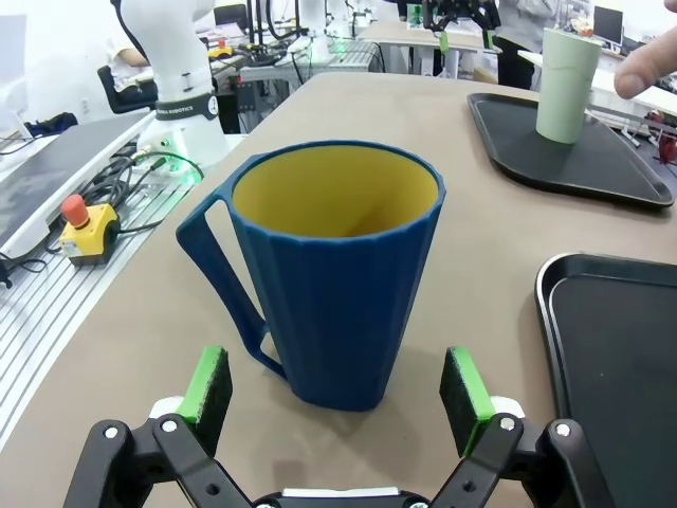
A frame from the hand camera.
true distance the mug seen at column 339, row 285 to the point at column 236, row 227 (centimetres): 3.9
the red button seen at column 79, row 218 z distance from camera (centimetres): 46.4
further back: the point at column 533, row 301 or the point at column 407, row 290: point at column 533, row 301
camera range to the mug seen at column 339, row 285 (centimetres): 11.8
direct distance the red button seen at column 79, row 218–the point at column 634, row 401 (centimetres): 64.7
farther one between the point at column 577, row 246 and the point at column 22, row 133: point at column 22, row 133
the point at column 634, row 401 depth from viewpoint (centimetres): 17.3
